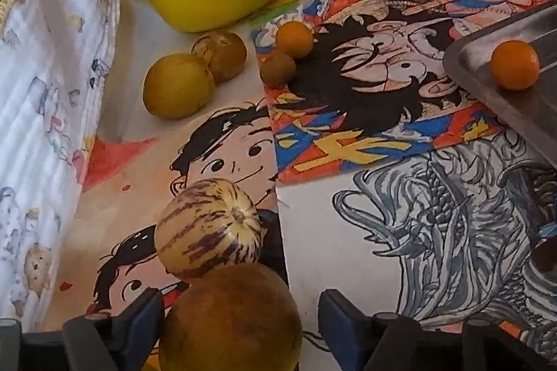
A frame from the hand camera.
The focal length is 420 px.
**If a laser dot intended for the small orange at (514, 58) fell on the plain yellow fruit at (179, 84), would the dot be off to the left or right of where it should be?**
left

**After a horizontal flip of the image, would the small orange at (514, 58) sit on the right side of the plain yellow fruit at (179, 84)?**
no

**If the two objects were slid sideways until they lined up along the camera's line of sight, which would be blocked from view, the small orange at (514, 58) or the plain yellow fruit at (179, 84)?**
the plain yellow fruit

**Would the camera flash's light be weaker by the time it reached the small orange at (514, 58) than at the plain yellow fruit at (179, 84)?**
no

